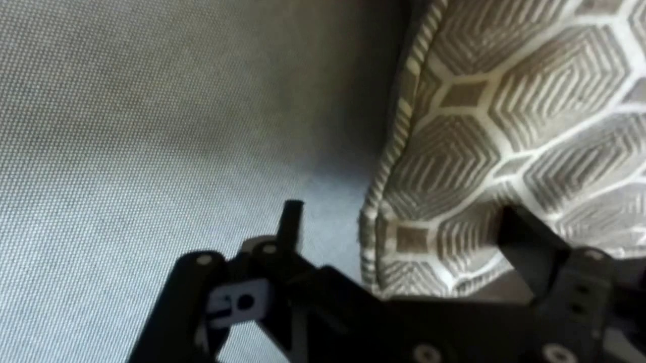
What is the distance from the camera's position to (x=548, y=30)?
12.5 centimetres

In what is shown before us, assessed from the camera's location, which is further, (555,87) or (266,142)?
(266,142)

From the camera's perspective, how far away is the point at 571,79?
0.130 m

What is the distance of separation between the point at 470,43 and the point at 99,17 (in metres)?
0.148

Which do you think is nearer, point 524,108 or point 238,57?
point 524,108

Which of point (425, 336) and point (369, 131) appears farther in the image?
point (369, 131)

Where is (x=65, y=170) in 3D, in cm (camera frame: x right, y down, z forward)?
(-11.0, -0.5, 15.6)

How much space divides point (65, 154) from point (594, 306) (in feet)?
0.619

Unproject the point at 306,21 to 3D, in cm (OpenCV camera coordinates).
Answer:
(-1.0, -8.5, 19.6)

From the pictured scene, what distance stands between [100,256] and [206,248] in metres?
0.046

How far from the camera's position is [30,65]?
0.145 metres

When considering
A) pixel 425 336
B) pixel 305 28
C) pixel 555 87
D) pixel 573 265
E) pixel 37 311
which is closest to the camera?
pixel 425 336

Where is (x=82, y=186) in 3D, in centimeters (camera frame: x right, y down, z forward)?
(-10.5, 0.2, 16.0)

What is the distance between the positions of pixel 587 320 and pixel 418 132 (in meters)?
0.078

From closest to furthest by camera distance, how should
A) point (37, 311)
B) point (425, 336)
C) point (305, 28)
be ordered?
point (425, 336)
point (37, 311)
point (305, 28)

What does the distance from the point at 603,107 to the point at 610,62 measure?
0.63 inches

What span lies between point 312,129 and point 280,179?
0.033m

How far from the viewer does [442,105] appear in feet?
0.441

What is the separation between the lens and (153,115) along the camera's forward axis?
16.8 centimetres

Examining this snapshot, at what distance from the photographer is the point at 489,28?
0.126 m

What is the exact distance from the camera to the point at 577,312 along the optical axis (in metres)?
0.083

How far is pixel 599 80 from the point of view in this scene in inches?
5.14

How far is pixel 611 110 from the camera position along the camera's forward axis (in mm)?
137
